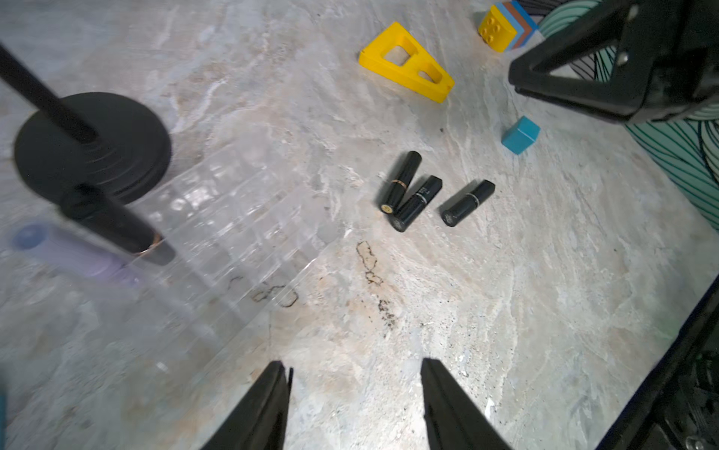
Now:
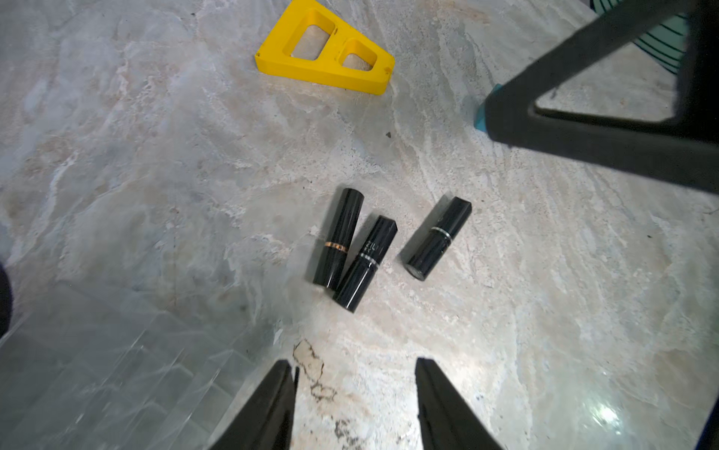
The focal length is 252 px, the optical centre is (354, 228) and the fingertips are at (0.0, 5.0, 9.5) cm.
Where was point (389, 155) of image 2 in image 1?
[440, 142]
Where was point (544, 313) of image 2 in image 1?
[534, 276]
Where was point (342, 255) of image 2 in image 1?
[403, 191]
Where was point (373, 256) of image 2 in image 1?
[425, 197]
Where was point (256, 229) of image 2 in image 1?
[342, 161]
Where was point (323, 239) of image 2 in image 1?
[388, 181]
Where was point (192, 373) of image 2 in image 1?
[287, 239]
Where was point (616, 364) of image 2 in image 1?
[581, 324]
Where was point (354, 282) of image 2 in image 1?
[409, 210]
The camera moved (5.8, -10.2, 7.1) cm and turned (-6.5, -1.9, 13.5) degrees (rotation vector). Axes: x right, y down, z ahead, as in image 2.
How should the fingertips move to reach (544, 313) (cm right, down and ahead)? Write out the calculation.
In image 1: (534, 276)
Lens distortion: small
With the camera's turn undone = (534, 276) rotated by (6.5, 1.9, -13.5) degrees = (549, 203)
Disparity in y = 203 - 313 = -110 px
Pixels from centre = 203 - 228 = -25 px
Depth = (focal length * move down - pixels from centre * move ahead) / disparity = (252 * (-10.2) - (-25) * 7.1) / (-110) = (-2570.4 - (-177.5)) / (-110) = -2392.9 / (-110) = 21.8 cm
Right of the camera: about 16.5 cm
Down from the camera: about 6.8 cm
Offset = (right, down, depth) - fingertips = (16.5, 6.8, 21.8) - (0.0, 5.0, 9.5) = (16.5, 1.8, 12.3) cm
Would closing now pinch that exact spot? no
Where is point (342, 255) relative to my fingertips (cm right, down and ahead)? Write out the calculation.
In image 1: (403, 191)
Lens distortion: small
With the camera's turn undone = (403, 191) rotated by (6.5, 1.9, -13.5) degrees = (399, 149)
Disparity in y = 149 - 255 = -106 px
Pixels from centre = 149 - 228 = -79 px
Depth = (focal length * move down - pixels from centre * move ahead) / disparity = (252 * (-10.2) - (-79) * 7.1) / (-106) = (-2570.4 - (-560.9)) / (-106) = -2009.5 / (-106) = 19.0 cm
Right of the camera: about -0.9 cm
Down from the camera: about 1.8 cm
Offset = (right, down, depth) - fingertips = (-0.9, 1.8, 19.0) - (0.0, 5.0, 9.5) = (-0.9, -3.2, 9.5) cm
Would closing now pinch that exact spot? no
